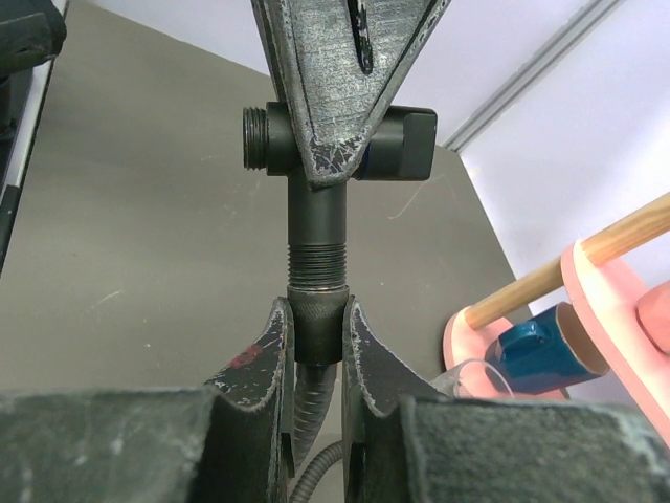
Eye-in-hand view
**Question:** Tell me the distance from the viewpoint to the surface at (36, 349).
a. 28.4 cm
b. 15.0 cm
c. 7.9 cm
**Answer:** a

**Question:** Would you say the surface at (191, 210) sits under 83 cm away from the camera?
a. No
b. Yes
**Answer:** b

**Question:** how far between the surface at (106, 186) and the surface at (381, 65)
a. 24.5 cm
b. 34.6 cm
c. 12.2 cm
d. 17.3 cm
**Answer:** b

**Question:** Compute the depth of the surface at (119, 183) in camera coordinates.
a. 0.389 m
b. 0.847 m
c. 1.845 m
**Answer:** a

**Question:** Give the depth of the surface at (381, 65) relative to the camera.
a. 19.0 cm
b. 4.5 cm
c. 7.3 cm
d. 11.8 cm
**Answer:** d

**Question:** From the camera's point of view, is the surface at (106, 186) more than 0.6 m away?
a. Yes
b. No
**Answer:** b

